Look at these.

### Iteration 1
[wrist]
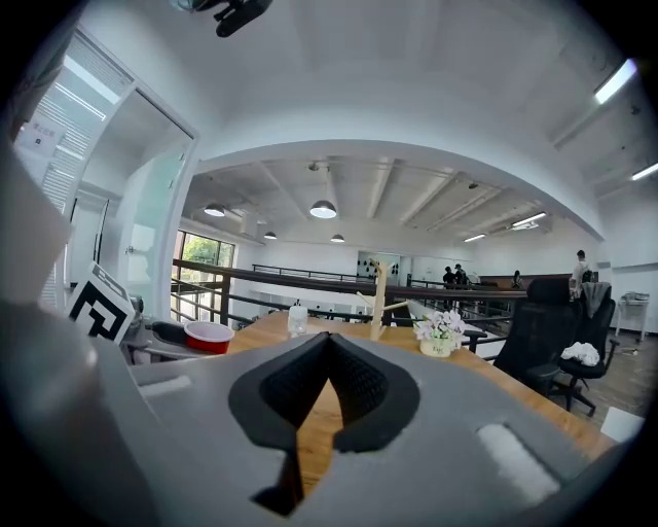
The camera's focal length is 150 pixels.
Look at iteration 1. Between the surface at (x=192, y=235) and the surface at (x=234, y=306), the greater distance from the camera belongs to the surface at (x=234, y=306).

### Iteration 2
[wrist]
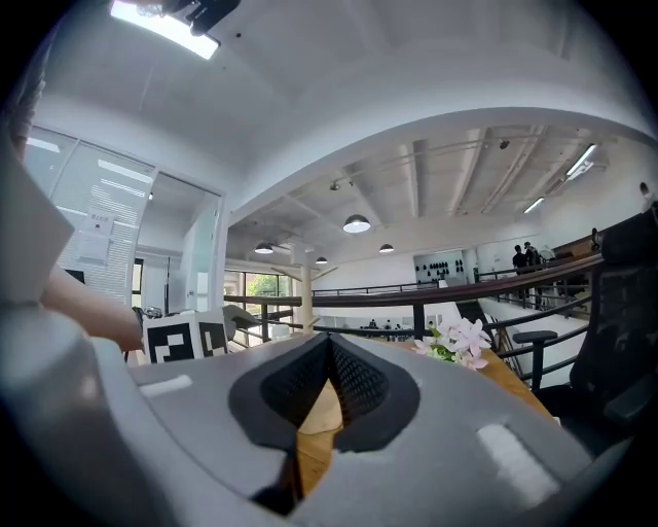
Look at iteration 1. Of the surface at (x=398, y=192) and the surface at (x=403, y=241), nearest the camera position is the surface at (x=398, y=192).
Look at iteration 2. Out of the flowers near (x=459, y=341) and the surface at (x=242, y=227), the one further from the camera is the surface at (x=242, y=227).
